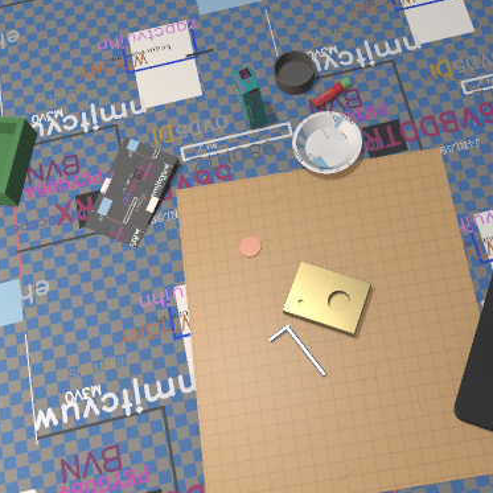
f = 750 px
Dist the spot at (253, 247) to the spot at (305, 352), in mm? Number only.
111

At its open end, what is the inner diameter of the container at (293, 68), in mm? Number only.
38

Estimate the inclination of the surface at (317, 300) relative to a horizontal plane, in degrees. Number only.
0

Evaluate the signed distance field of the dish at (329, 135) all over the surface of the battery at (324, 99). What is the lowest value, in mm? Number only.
13

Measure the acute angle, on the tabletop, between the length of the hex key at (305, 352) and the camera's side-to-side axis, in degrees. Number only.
54

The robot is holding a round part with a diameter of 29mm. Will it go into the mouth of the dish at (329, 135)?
yes

